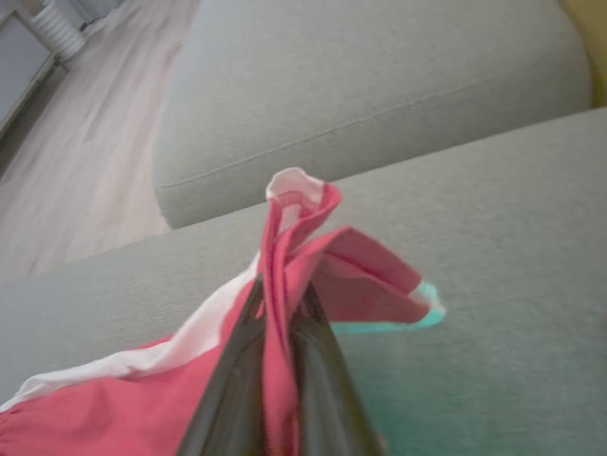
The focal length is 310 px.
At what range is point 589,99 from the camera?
336mm

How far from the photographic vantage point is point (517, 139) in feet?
0.781

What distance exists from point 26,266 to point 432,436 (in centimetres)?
150.0

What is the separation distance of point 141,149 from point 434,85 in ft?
3.971

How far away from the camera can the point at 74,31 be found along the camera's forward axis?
2.519m

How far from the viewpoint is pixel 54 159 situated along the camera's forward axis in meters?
1.557

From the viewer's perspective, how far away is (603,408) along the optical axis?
5.06 inches

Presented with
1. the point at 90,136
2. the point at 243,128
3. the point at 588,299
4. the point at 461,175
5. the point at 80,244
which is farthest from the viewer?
the point at 90,136

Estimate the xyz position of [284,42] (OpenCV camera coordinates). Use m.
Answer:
(-0.027, -0.247, 0.433)

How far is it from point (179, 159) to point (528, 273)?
401 mm

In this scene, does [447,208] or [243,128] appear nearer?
[447,208]

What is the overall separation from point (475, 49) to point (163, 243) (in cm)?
36.9

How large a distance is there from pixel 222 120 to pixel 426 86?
0.243m

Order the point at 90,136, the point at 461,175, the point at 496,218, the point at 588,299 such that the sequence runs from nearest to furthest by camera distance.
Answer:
the point at 588,299 < the point at 496,218 < the point at 461,175 < the point at 90,136

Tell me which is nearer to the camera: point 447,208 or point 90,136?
point 447,208

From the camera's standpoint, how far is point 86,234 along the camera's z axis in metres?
1.070

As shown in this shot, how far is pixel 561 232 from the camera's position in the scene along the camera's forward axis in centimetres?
17.9

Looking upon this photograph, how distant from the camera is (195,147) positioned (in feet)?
1.367

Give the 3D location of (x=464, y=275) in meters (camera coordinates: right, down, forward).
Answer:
(0.090, 0.027, 0.180)

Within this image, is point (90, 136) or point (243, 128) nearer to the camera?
point (243, 128)

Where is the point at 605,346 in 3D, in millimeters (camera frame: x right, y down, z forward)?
(136, 53, 141)

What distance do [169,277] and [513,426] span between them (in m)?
0.257

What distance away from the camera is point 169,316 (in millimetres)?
235
